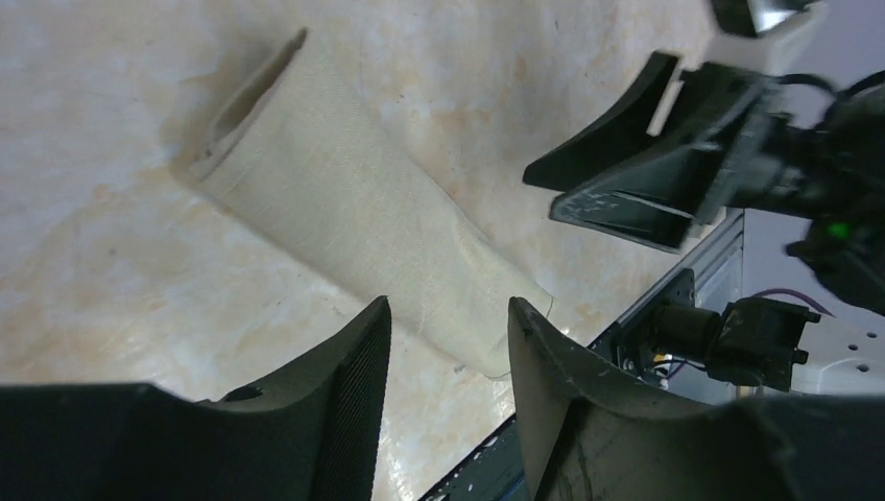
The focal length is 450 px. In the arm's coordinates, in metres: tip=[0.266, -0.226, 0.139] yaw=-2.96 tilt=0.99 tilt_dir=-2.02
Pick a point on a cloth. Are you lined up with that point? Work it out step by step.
Cloth: at (303, 166)
Going straight down, the gripper lands at: (295, 264)
Gap right in the image ~ -0.008 m
Gap up in the image ~ 0.050 m
Image right, in the arm's axes = (cos(yaw), sin(yaw)) = (cos(-2.96), sin(-2.96)) = (-0.984, -0.181)
Image up, in the arm's axes = (-sin(yaw), cos(yaw)) = (0.181, -0.984)
Move = gap right * image right + gap up * image up = -0.008 * (-0.984, -0.181) + 0.050 * (0.181, -0.984) = (0.017, -0.048) m
Goal = tip + move = (0.266, -0.226) + (0.017, -0.048) = (0.283, -0.274) m
Distance to move = sqrt(0.017**2 + (-0.048)**2) = 0.051 m
Lined up (within 0.02 m)? 0.051 >= 0.02, so no
